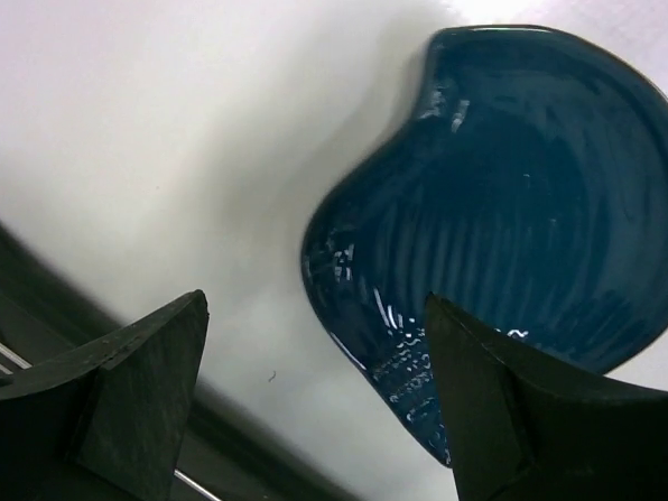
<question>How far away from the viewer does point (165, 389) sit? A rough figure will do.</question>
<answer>Around 0.11 m.</answer>
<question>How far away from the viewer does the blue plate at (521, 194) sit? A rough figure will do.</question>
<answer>Around 0.19 m.</answer>
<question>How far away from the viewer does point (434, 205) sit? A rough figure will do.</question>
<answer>Around 0.19 m.</answer>
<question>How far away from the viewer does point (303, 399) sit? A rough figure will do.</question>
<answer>Around 0.28 m.</answer>
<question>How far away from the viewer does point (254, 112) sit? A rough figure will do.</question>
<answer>Around 0.20 m.</answer>
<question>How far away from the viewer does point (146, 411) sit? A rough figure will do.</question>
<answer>Around 0.10 m.</answer>
